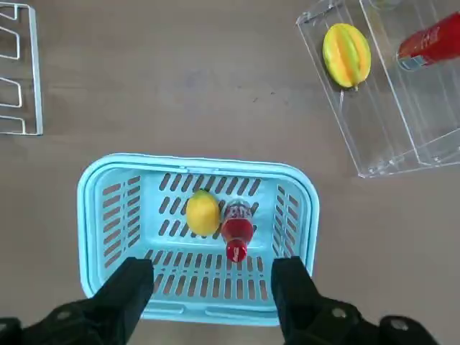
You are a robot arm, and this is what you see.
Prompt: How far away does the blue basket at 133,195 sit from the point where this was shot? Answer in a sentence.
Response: The blue basket at 133,195 sits 499 millimeters from the camera.

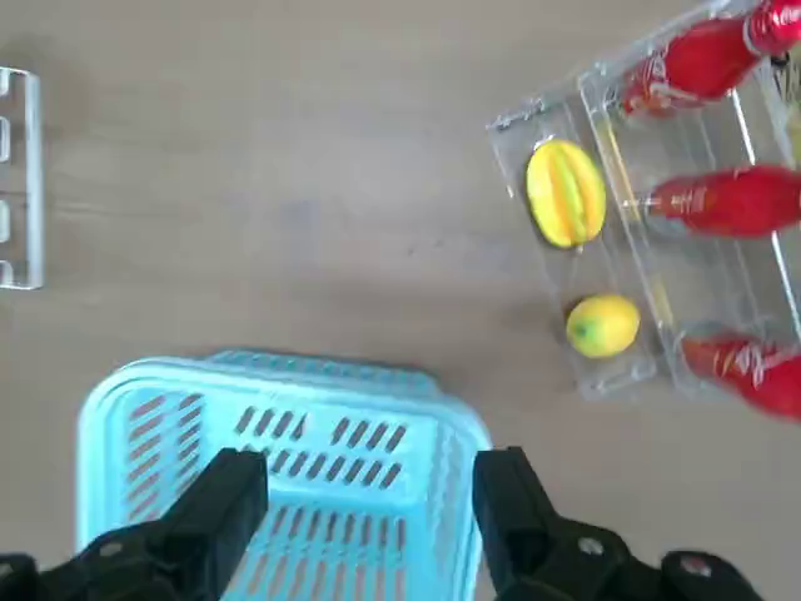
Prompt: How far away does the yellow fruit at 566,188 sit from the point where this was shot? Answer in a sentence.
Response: The yellow fruit at 566,188 sits 449 millimeters from the camera.

